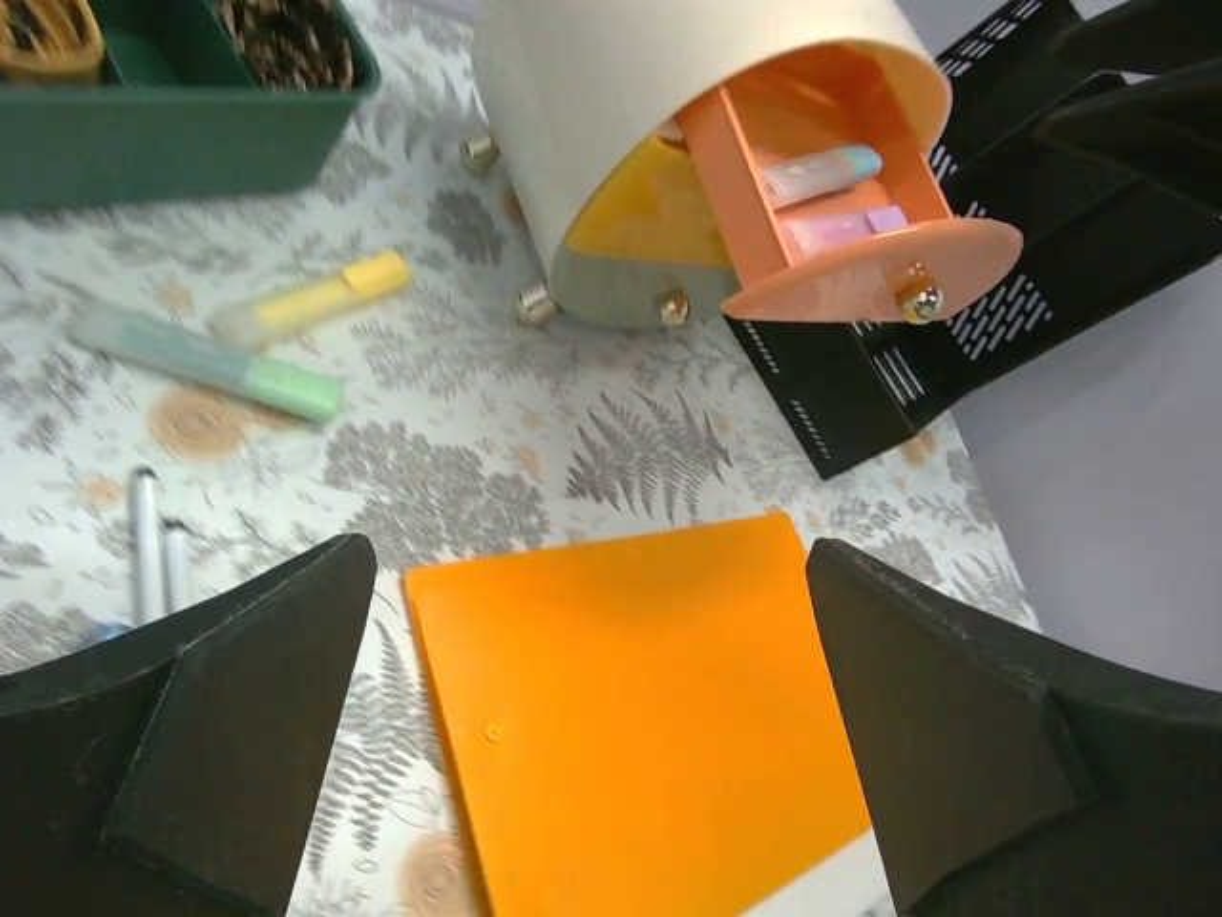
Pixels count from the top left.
Prompt: Compared to 10 mm, is the green highlighter seen at (138,339) wider?
Response: Yes

Prompt: If you measured straight from the yellow highlighter seen at (252,325) to the green tray seen at (176,125) with a ruler, what would you get, in millimeters? Roughly is fine.
Response: 94 mm

Prompt: Estimate depth: the yellow highlighter seen at (252,325). (in millimeters) Roughly is fine.
Response: 374 mm

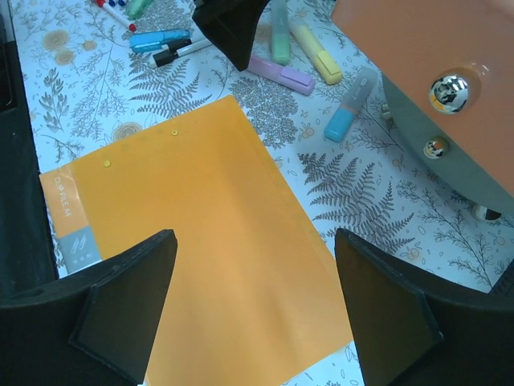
Prompt: If you measured straight from the metal knob seen at (436,148) to the yellow highlighter seen at (324,62) with a ruler, what would you get, in millimeters? Roughly is fine.
Response: 184 mm

Prompt: Estimate depth: the green highlighter seen at (281,51). (in millimeters) Roughly is fine.
Response: 415 mm

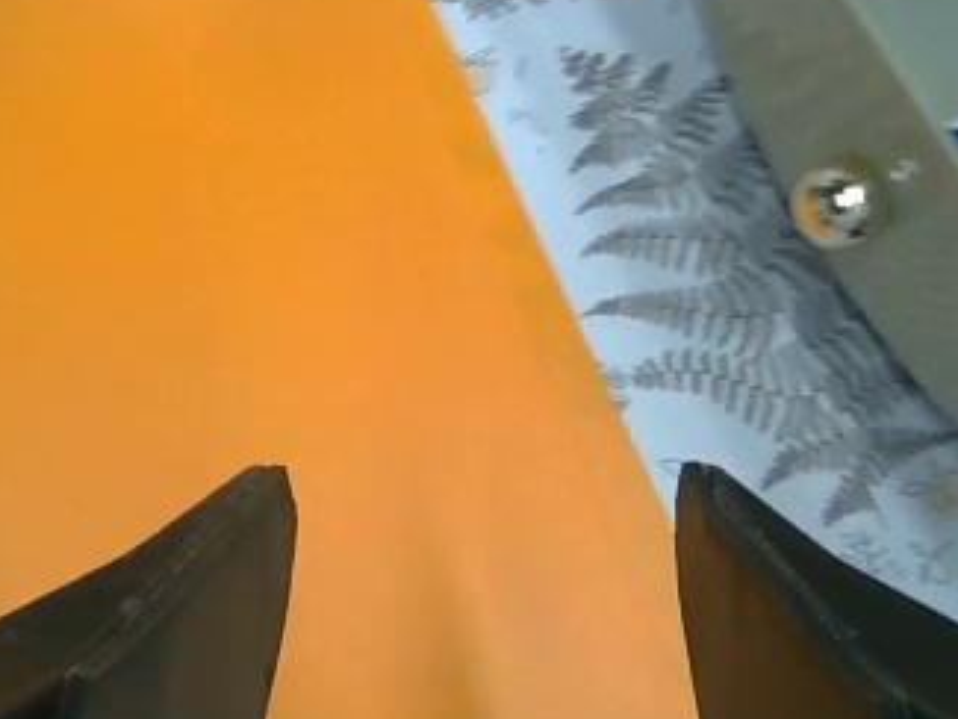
Prompt: If you measured straight from the gold knob seen at (838,201) to the orange folder seen at (81,193) with a ruler, what would you get, in millimeters? Roughly is fine.
Response: 195 mm

Prompt: Estimate depth: the orange folder. (in millimeters) Roughly is fine.
Response: 310 mm

